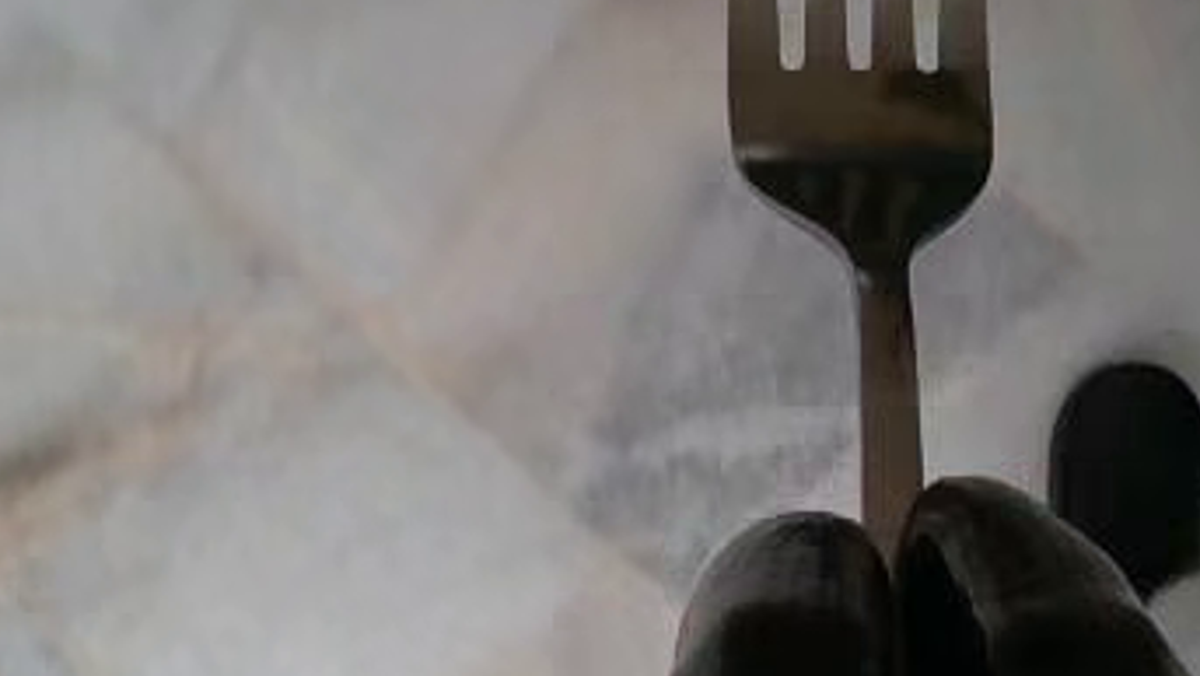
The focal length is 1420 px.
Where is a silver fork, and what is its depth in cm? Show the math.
Position in the image: (872, 155)
Edge pixels: (732, 110), (988, 110)
Span in the image = 988 - 732 = 256 px
True span ≈ 2.2 cm
Depth = focal length * true span / span in the image = 1420 * 2.2 / 256 = 12.2 cm
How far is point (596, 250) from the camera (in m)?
0.695
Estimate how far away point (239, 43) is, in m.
0.726
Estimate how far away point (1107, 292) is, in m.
0.652
